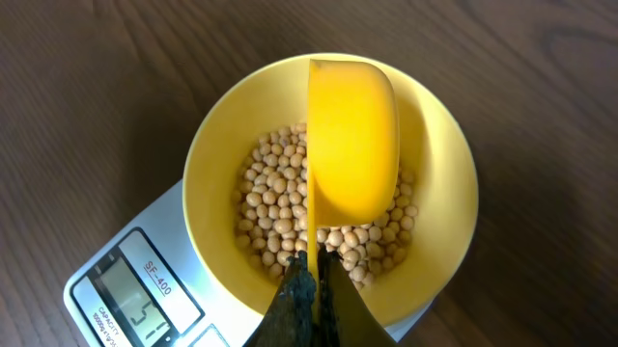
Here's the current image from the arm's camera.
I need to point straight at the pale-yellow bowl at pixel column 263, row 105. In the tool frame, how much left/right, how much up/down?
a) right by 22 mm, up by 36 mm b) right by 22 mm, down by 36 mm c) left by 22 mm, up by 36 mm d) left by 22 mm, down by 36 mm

c

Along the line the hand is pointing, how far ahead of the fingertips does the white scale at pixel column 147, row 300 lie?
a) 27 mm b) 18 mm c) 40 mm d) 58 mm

d

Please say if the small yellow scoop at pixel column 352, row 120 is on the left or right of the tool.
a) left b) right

b

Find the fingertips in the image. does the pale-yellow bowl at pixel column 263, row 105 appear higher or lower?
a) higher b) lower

a

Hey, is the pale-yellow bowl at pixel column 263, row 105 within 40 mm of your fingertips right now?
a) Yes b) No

b

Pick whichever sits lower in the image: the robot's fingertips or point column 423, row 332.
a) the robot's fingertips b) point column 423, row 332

b

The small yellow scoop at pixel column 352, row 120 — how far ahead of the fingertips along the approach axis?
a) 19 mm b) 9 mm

a

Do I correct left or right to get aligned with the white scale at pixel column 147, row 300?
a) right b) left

b

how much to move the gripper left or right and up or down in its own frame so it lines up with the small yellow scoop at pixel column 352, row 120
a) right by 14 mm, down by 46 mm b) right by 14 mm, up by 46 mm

b

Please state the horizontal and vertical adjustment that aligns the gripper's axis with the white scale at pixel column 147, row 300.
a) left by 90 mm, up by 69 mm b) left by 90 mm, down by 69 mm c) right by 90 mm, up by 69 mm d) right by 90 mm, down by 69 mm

b

